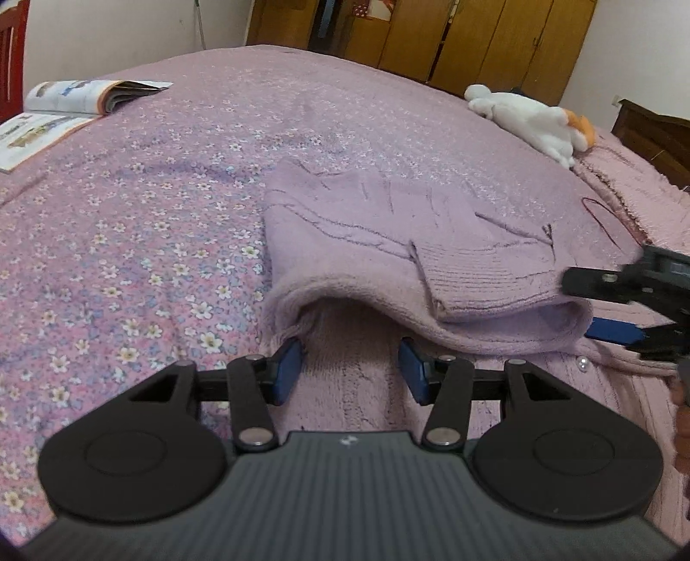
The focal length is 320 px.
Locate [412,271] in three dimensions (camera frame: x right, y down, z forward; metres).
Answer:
(0.039, 0.001, 0.201)

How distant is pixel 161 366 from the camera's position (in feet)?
0.42

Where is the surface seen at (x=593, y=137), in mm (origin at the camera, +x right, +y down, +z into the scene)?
(1006, -544, 965)

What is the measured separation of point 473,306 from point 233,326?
0.434 feet

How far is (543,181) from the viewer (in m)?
0.58

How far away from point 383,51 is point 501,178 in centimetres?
248.6

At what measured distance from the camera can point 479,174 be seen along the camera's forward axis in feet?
1.50

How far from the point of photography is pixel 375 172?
1.119 feet

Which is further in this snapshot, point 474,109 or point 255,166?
point 474,109

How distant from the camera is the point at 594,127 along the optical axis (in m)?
1.16

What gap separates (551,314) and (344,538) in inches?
8.28

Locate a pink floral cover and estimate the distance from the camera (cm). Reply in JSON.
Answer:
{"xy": [129, 258], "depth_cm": 16.5}

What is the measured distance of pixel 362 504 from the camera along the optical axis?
0.142ft

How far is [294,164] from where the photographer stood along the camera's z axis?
29.6 cm

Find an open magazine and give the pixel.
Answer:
(64, 108)

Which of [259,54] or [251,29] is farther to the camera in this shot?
[251,29]

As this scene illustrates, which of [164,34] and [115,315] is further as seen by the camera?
[164,34]

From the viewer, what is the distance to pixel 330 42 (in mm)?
2527

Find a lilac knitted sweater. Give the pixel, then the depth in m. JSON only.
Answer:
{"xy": [388, 241], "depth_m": 0.232}

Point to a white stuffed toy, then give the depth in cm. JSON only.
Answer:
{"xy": [530, 116], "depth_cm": 90.5}

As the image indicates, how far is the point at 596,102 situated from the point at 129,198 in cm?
296.2
